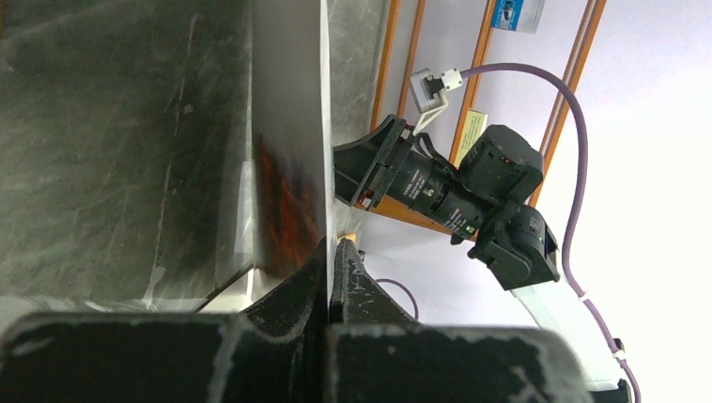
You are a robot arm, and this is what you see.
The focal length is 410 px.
How far does the camera sit from point (413, 268)? 0.920m.
I'm trying to tell which is farther from the camera, point (695, 128) or point (508, 255). Point (695, 128).
What depth would a depth sensor at the camera report for point (516, 137)? 0.399m.
